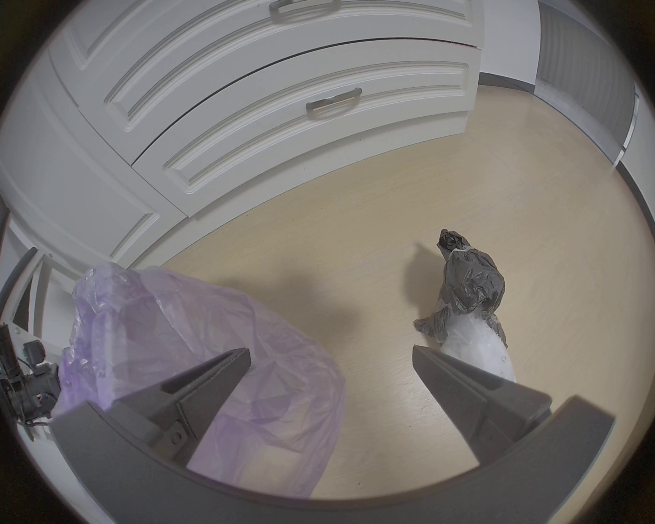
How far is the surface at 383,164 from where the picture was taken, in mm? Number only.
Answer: 379
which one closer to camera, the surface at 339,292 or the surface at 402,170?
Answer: surface at 339,292
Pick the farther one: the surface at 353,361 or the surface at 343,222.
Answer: surface at 343,222
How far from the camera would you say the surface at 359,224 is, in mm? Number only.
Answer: 325
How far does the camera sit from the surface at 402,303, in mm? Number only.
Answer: 248
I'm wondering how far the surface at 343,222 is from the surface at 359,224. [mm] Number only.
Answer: 31
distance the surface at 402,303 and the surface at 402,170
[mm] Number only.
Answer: 299
